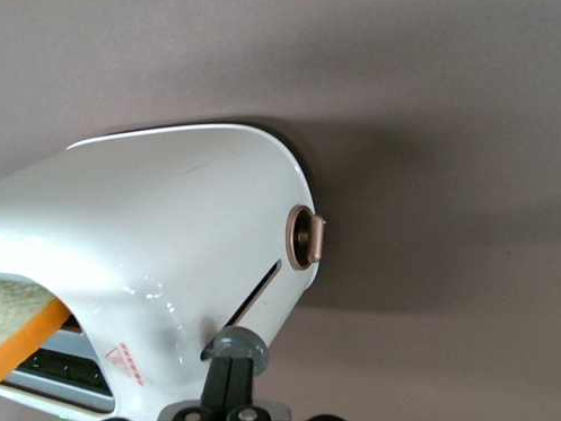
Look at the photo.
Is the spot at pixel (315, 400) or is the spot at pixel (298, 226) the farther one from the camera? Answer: spot at pixel (315, 400)
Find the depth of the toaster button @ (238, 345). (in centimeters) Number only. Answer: 17.0
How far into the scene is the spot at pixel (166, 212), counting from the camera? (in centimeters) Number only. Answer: 18.9
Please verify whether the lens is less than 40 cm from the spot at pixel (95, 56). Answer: yes
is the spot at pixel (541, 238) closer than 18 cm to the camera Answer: no
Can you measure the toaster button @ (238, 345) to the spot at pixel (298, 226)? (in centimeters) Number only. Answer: 10.5
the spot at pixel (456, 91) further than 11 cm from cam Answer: yes
